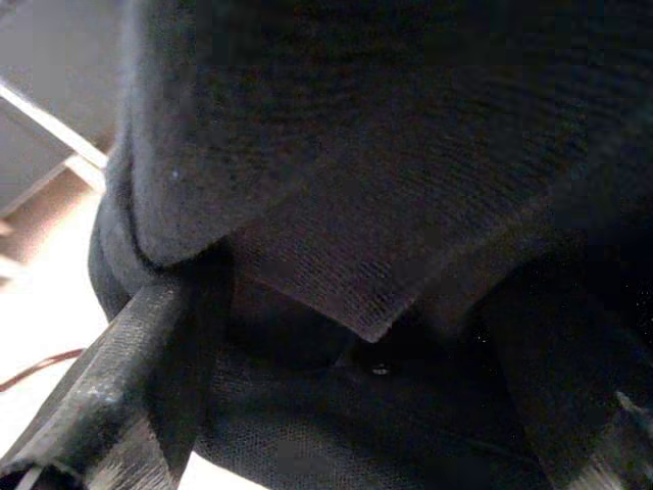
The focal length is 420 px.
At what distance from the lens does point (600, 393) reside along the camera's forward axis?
0.060m

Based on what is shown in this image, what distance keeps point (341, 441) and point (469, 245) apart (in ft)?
0.188

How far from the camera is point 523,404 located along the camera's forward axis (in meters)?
0.077

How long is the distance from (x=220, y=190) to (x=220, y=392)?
2.57 inches

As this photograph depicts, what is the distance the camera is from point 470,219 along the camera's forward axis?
0.065 metres

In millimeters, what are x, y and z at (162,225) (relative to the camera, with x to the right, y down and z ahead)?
(-29, -3, 71)

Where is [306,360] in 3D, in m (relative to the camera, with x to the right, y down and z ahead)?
(-0.006, 0.031, 0.110)

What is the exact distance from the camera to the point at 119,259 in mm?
83

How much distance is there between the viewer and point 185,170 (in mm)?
60

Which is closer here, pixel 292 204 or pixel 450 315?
pixel 292 204

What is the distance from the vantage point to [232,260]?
87 mm

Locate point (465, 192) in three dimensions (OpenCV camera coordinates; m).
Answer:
(0.020, -0.008, 0.061)

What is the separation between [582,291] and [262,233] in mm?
60

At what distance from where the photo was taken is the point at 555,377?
69 mm

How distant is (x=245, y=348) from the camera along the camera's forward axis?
10.9 centimetres

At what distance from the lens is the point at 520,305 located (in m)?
0.080

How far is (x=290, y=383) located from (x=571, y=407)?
0.064m

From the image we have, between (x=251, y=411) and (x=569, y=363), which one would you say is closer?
(x=569, y=363)

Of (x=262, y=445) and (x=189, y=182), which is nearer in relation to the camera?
(x=189, y=182)

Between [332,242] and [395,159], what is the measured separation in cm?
1.8

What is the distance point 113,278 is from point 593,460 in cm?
10.0
